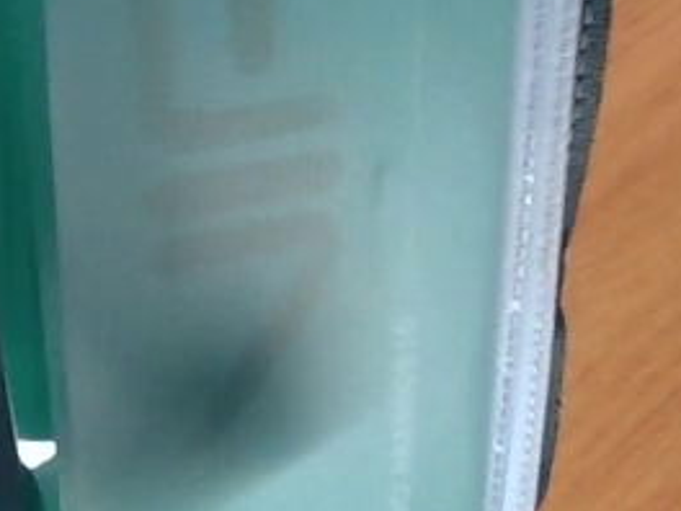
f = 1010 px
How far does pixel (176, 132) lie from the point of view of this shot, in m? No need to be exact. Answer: Approximately 0.09 m.
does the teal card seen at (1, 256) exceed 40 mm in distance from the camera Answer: yes
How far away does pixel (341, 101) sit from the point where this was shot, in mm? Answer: That's 93 mm.
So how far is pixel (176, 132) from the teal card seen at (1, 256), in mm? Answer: approx 18 mm
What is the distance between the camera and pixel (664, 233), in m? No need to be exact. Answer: The camera is 0.15 m from pixel (664, 233).
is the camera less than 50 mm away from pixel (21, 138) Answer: no
